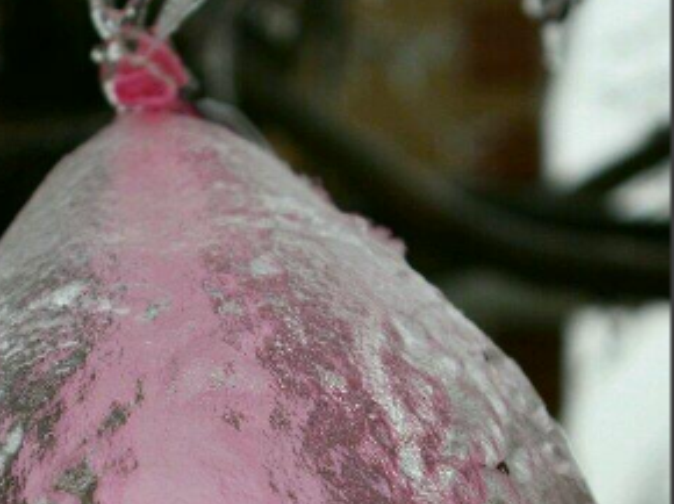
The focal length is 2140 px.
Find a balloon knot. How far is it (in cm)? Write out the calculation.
Location: (142, 73)
Edge pixels: (103, 45), (191, 108)
Size in pixels = √((191 - 103)² + (108 - 45)²) = 108 px
Actual size ≈ 2.7 cm
Depth = focal length · actual size / size in pixels = 2140 · 2.7 / 108 = 53.5 cm
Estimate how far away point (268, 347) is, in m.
0.447
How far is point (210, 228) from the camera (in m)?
0.475
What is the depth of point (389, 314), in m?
0.469
